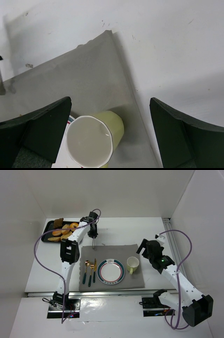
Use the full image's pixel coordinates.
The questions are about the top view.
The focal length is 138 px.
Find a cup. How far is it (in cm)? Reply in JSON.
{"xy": [91, 140], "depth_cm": 26.3}
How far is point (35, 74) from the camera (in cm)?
38.7
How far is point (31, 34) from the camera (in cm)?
41.8
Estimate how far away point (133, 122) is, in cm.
29.4
